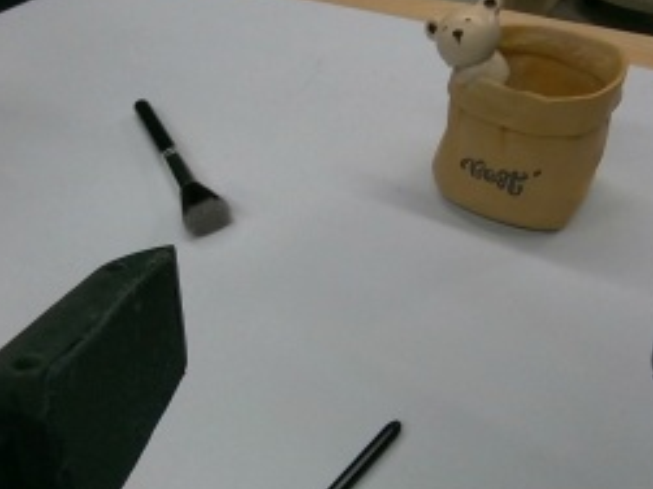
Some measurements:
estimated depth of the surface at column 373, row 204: 30.7 cm
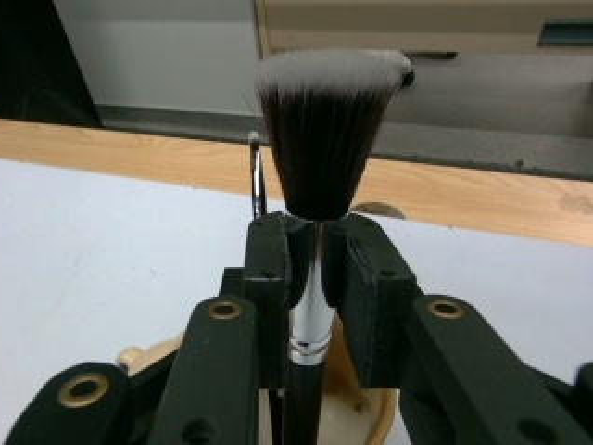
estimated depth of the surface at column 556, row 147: 136.2 cm
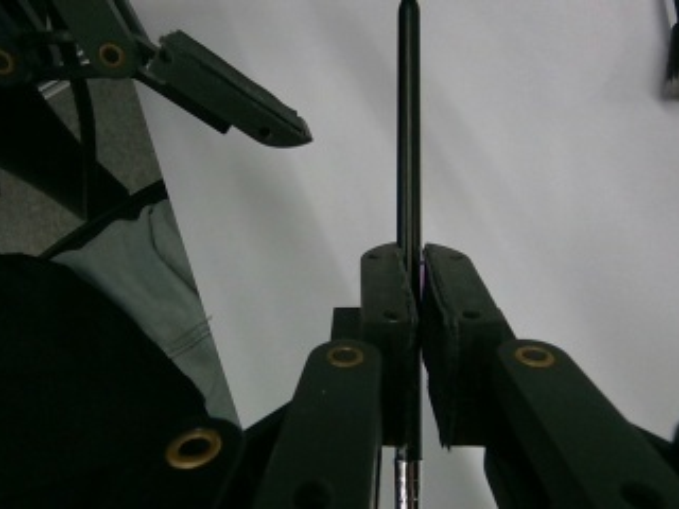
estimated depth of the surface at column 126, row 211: 41.4 cm
